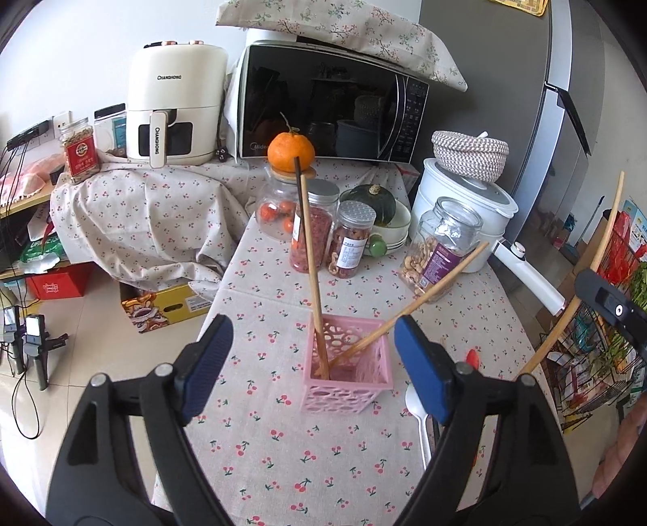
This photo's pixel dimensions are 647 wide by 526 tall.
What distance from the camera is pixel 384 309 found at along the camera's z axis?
376mm

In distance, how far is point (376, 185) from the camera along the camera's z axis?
0.445 meters

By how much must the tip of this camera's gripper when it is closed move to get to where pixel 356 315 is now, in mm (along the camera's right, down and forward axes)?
(66, 57, 232)

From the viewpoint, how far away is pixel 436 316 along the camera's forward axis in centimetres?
37.7

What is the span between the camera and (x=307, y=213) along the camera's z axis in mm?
188

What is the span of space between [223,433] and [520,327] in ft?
1.812

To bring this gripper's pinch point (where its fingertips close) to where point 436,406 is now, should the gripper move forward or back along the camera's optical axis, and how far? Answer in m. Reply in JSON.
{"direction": "back", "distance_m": 0.065}

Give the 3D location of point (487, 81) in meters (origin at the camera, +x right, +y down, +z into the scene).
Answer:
(0.497, -0.489, 0.441)

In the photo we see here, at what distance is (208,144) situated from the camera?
49.7 centimetres

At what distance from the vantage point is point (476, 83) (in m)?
0.480

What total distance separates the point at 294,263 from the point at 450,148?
1.213 feet

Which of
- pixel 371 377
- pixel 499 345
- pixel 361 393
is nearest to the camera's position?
pixel 361 393

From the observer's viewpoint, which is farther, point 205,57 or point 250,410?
point 205,57

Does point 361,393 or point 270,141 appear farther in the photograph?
point 270,141

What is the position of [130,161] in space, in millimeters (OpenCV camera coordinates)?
(-414, -210, 422)

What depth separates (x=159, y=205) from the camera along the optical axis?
45.0 centimetres

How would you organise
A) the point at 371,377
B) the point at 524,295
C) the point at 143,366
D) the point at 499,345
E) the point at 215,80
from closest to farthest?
1. the point at 371,377
2. the point at 499,345
3. the point at 215,80
4. the point at 143,366
5. the point at 524,295

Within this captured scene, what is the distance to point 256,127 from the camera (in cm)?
44.0

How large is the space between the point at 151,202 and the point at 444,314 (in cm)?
61.3

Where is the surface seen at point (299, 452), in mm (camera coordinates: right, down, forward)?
(-14, 209, 200)

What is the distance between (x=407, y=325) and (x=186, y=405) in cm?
9.5

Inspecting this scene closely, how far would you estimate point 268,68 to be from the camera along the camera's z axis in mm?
365

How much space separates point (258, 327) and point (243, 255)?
0.151 metres

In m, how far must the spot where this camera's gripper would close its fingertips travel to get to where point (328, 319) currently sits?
0.109

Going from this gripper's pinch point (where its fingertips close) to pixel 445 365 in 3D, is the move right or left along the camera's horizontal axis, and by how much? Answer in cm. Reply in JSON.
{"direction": "right", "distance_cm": 4.9}

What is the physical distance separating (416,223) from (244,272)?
36.4 centimetres
